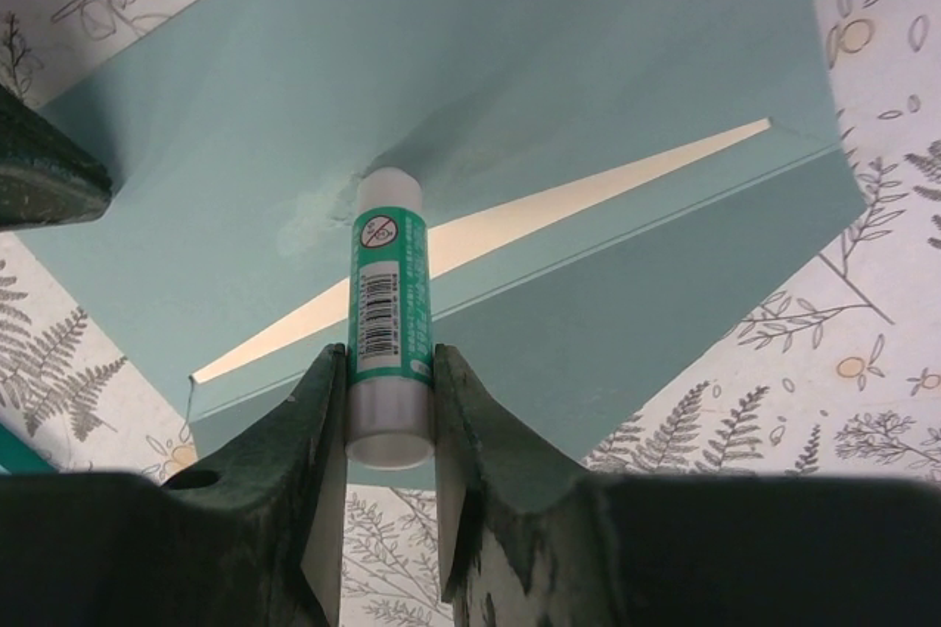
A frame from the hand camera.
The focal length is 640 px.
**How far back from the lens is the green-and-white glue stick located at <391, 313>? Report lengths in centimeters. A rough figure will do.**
About 14 cm.

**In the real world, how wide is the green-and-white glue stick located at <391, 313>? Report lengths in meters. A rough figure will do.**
About 0.02 m.

